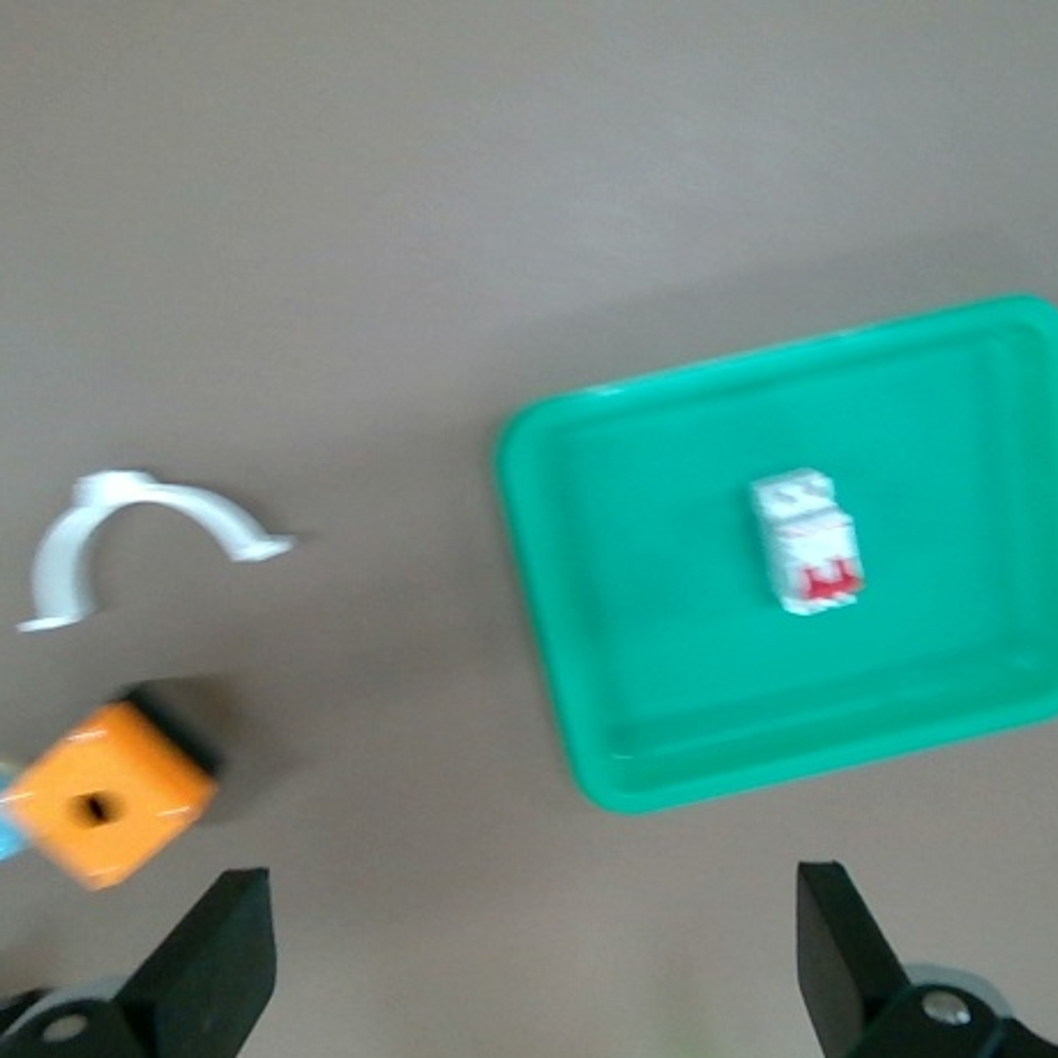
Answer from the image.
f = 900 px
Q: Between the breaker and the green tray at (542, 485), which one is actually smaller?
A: the breaker
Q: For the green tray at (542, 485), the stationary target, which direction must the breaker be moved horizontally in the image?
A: left
